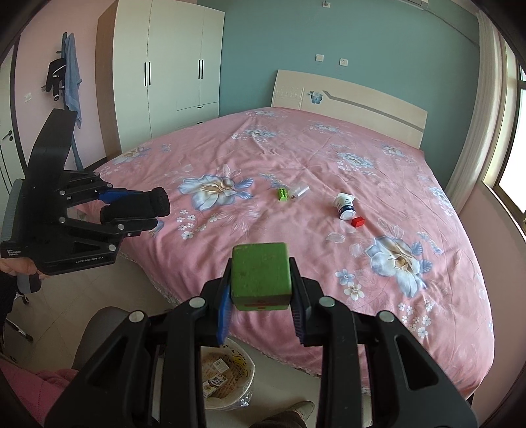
1. Can you see whether the green block at (262, 285) or the white wardrobe at (154, 106) is farther from the camera?
the white wardrobe
2. I need to know which is nearer the camera, the cream headboard at (342, 100) or the pink quilt at (410, 263).
the pink quilt
3. How far is the red block at (357, 222) to the green block at (262, 285)? Use m.
0.538 metres
4. Could a parallel gripper set to 0.018 metres close around the green block at (262, 285)?
no
5. how far is it the pink quilt at (410, 263) to the white wardrobe at (154, 106)
Use m.
2.404 metres
